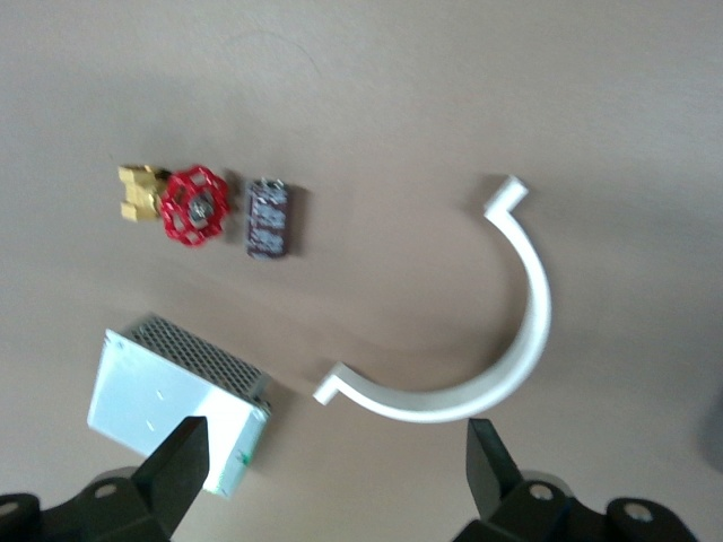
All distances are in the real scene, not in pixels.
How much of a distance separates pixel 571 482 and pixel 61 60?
465 mm

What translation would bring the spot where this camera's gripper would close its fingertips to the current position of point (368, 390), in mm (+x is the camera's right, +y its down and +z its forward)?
(13, 19, 149)

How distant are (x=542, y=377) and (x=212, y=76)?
29.5 centimetres

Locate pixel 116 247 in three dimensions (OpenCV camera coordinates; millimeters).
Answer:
(-189, -21, 330)

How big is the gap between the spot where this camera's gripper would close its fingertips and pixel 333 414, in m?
0.186

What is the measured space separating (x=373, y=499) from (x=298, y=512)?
72mm

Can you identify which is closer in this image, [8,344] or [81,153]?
[81,153]

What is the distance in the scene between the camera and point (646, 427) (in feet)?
0.976

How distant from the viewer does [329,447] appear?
35.5 cm

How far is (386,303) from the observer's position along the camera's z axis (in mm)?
303

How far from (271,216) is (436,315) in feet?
0.419

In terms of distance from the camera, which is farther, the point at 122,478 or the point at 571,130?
the point at 571,130

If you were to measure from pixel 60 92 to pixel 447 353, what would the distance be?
0.322m

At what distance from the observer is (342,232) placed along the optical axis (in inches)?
11.52

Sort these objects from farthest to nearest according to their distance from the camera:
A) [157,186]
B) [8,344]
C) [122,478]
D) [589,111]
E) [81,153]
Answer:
[8,344] > [81,153] > [157,186] > [589,111] > [122,478]

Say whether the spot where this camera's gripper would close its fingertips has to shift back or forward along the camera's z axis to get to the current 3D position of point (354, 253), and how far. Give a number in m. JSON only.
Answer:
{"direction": "forward", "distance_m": 0.132}

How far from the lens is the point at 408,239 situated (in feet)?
0.938

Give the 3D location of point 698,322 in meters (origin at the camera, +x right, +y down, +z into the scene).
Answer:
(0.206, 0.029, 0.268)

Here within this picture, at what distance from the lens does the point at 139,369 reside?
0.317m

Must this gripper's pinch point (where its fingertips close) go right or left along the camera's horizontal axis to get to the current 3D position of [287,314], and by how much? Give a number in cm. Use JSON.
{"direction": "left", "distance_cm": 4.7}

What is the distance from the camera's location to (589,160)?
25.0cm

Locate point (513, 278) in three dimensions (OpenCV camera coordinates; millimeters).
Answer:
(95, 2, 281)

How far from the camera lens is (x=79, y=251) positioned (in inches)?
13.31

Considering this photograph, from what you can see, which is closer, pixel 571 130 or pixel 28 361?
pixel 571 130

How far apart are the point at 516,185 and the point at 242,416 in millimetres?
238

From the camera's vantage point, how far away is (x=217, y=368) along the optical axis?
0.326m

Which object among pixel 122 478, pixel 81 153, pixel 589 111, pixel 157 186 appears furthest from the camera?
pixel 81 153
